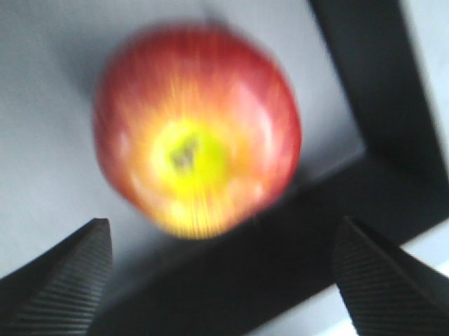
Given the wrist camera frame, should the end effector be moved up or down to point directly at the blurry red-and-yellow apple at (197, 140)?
Up.

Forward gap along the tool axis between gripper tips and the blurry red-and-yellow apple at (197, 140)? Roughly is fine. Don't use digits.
Eleven millimetres.

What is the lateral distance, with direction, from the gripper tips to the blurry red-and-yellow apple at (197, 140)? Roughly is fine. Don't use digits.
Left by eight millimetres.

